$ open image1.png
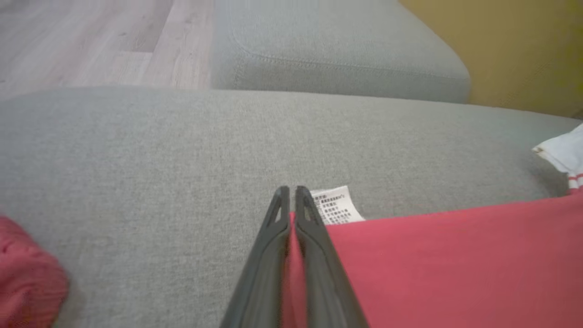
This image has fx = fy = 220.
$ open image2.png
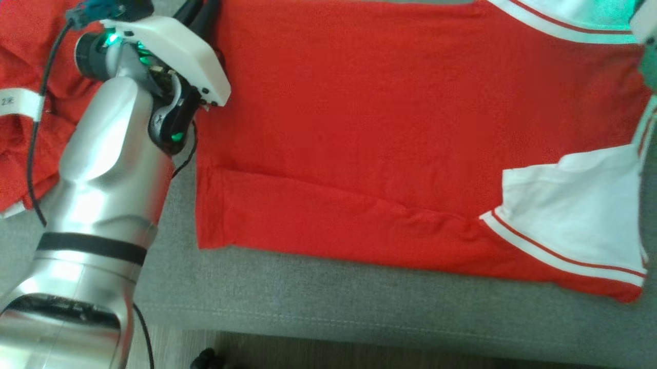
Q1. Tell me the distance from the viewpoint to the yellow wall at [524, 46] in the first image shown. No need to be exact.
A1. 0.43 m

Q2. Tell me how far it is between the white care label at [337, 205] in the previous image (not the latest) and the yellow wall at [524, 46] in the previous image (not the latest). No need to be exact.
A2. 0.60 m

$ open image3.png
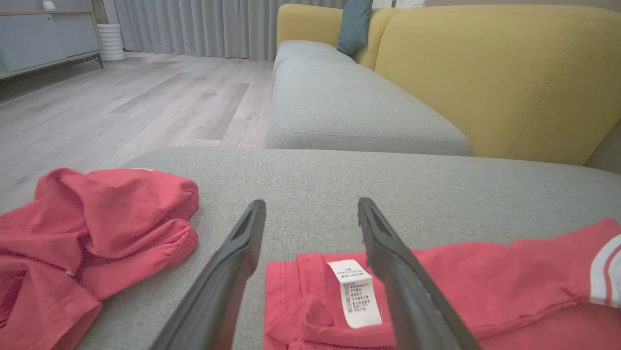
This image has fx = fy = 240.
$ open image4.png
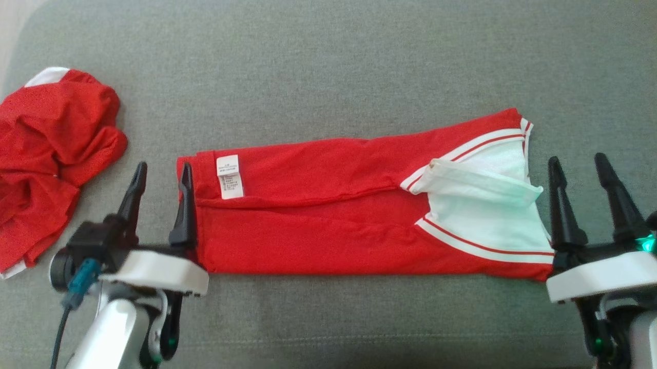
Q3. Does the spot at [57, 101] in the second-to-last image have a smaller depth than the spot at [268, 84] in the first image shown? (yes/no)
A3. no

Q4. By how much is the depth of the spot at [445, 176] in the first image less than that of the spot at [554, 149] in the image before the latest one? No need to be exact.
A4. 0.40 m

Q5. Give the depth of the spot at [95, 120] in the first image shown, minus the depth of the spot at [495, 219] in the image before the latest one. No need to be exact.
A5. -0.11 m

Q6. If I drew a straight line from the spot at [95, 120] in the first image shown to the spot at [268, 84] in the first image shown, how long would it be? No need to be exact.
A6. 0.25 m

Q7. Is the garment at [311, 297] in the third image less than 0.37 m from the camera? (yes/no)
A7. yes

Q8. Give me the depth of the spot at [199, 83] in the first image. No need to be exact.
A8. 0.80 m

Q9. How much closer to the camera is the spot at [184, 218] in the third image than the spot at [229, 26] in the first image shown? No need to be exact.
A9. 0.15 m

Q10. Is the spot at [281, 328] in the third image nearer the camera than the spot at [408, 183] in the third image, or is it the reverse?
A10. the spot at [281, 328] in the third image

